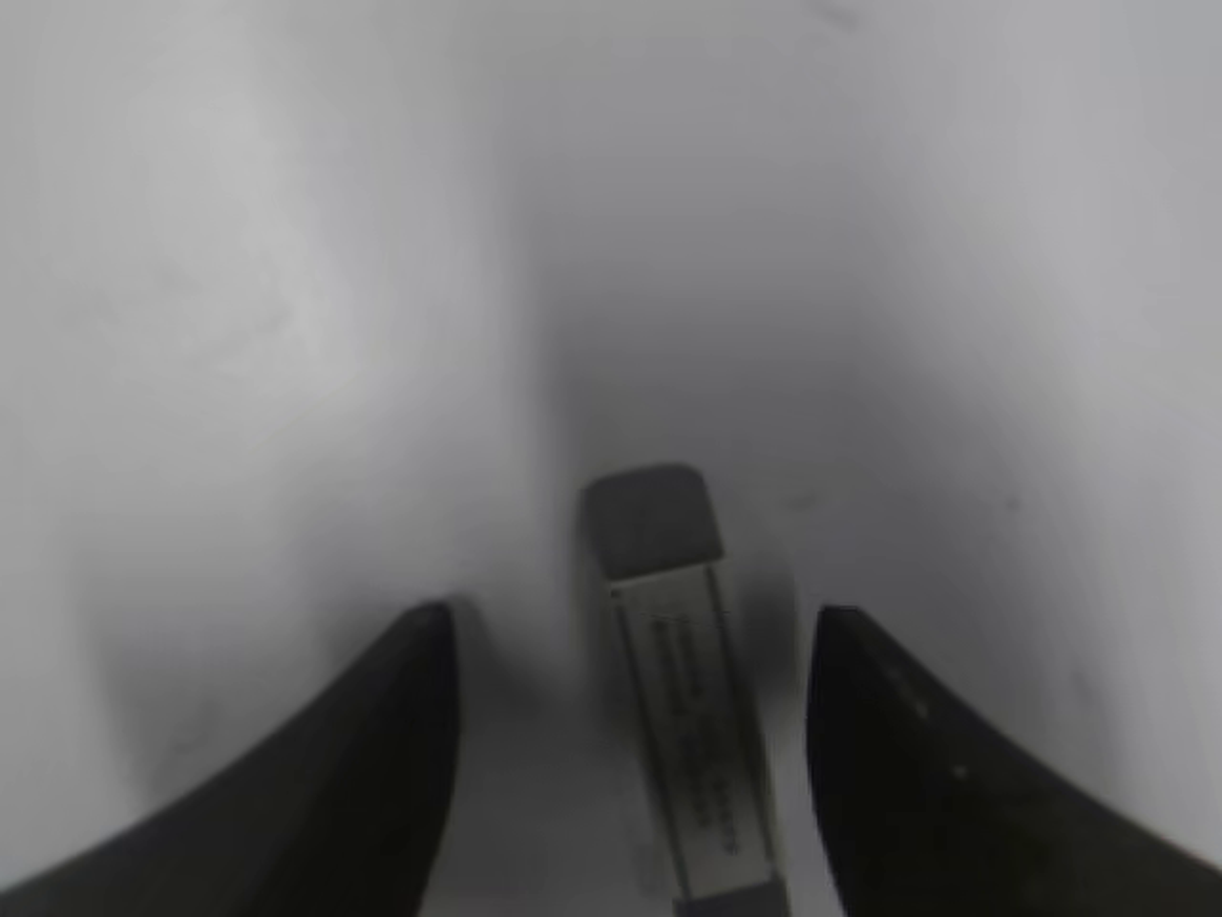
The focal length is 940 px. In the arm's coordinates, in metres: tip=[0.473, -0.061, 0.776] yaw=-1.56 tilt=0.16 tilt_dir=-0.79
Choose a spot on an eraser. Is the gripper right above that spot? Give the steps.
Eraser: pixel (684, 726)
Spot straight below the gripper: (628, 671)
Gap right in the picture ≈ 0.007 m
Gap up in the picture ≈ -0.008 m
Picture right, in the arm's axes = (cos(yaw), sin(yaw)) = (cos(-1.56), sin(-1.56)) = (0.011, -1.000)
Picture up, in the arm's axes = (-sin(yaw), cos(yaw)) = (1.000, 0.011)
Move = gap right × picture right + gap up × picture up = 0.007 × (0.011, -1.000) + (-0.008) × (1.000, 0.011) = (-0.008, -0.007) m
Goal = tip + move = (0.473, -0.061) + (-0.008, -0.007) = (0.465, -0.068) m
Length of the move = √((-0.008)² + (-0.007)²) = 0.011 m
Lined up (within 0.02 m)? 0.011 < 0.02, so yes
